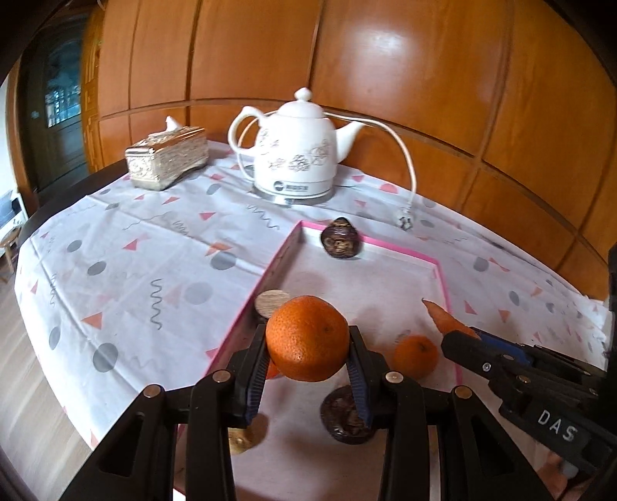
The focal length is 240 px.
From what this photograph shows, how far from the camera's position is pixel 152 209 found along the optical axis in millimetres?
336

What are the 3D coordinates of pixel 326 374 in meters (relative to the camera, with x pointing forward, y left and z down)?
(0.096, -0.009, 0.046)

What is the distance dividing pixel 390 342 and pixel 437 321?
74 mm

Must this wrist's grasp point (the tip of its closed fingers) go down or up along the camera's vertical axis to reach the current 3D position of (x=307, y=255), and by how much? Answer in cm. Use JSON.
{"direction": "up", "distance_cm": 5.0}

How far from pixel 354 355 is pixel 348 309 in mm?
137

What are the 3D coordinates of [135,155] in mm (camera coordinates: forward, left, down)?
(346, 346, -229)

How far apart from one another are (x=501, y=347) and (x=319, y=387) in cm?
13.7

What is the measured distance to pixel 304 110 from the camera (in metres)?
0.315

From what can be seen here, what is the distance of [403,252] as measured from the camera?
10.89 inches

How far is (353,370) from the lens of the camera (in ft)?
0.305

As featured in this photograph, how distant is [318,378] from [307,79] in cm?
54.0

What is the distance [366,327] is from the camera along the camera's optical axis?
215 mm

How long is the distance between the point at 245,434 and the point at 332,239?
213 mm

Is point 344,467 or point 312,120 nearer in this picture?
point 344,467

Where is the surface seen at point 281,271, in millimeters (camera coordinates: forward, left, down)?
(252, 27, 3)

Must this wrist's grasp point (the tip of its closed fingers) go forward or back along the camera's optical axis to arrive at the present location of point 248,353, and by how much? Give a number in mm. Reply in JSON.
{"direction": "back", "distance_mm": 40}

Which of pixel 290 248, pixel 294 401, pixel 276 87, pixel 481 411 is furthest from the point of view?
pixel 276 87

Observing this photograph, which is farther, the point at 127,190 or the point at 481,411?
the point at 127,190

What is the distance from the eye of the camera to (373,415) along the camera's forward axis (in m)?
0.063

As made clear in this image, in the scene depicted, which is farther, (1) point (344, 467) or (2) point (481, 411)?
(1) point (344, 467)

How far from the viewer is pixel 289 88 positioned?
1.359 feet

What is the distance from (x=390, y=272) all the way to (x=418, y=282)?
39 millimetres

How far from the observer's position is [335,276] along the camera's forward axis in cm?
26.2

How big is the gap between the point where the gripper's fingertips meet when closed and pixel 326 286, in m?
0.122

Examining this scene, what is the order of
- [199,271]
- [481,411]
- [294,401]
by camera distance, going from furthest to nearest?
[199,271], [294,401], [481,411]

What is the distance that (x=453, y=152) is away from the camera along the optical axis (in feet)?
1.226

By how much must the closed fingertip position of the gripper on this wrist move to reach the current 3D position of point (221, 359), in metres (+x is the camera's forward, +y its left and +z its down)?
(0.021, 0.060, 0.029)
